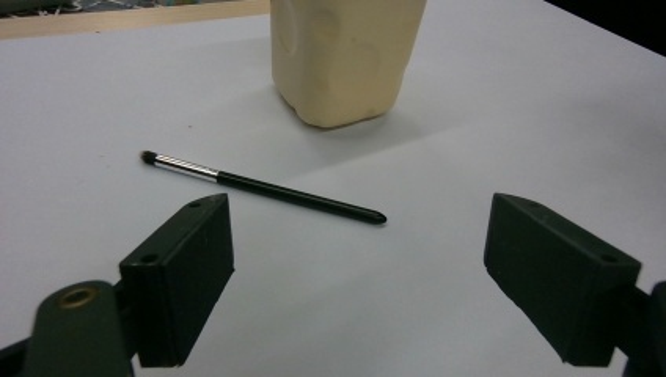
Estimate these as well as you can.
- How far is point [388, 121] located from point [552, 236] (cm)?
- 21.2 cm.
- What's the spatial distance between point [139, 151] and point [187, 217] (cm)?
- 16.8 cm.
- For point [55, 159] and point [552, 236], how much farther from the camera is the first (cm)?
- 13.3 cm.
